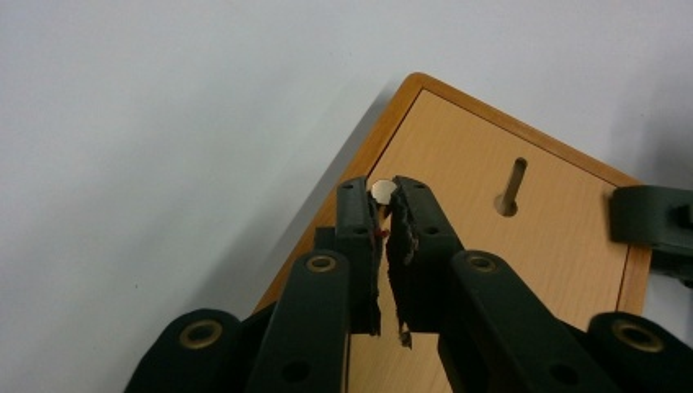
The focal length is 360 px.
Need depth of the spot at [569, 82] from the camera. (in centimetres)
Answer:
About 21.0 cm
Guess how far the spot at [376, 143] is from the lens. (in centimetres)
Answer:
About 14.4 cm
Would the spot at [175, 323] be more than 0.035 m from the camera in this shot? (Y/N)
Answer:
Y
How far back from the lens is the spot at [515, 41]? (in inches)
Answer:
About 8.4 in
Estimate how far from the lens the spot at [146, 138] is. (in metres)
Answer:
About 0.149 m
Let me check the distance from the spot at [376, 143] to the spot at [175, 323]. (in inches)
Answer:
About 4.1 in
